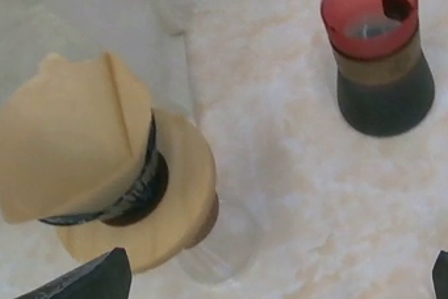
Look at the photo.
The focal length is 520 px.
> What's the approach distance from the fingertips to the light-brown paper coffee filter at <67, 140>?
Roughly 133 millimeters.
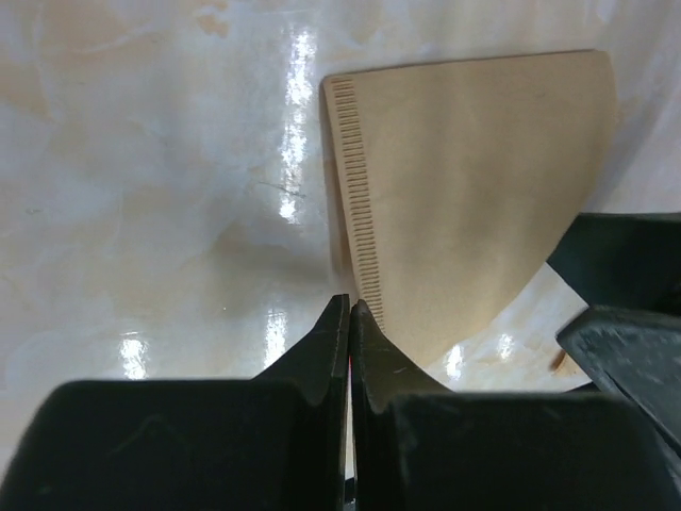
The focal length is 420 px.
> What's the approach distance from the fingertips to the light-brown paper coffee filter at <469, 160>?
Roughly 33 millimeters.
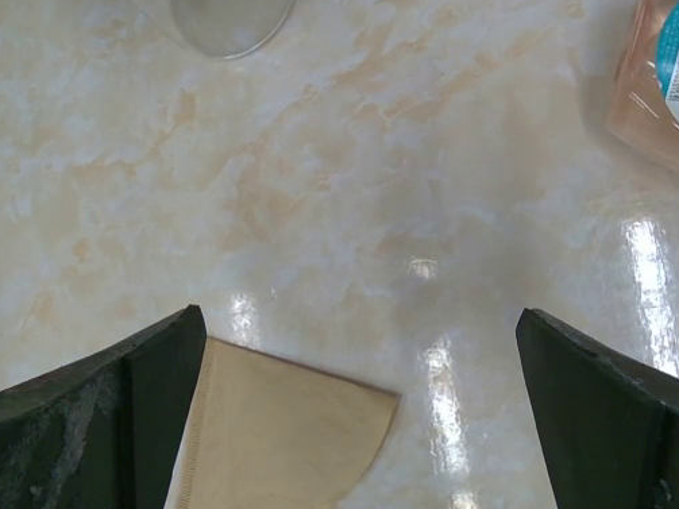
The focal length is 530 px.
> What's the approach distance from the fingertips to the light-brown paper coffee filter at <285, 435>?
Roughly 25 millimeters.
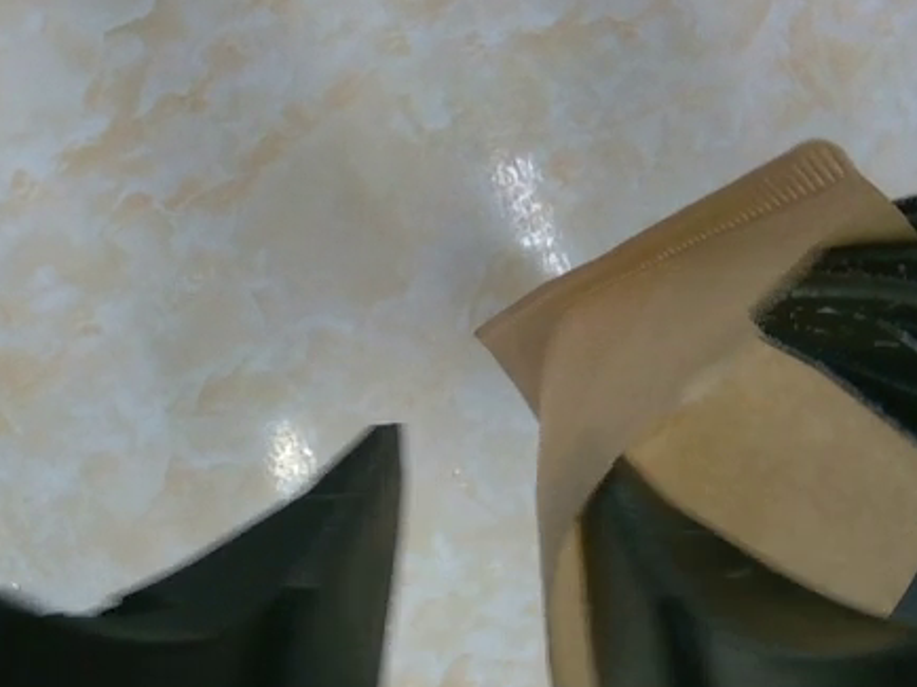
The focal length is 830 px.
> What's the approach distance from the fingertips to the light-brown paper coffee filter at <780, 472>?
Roughly 8 millimeters.
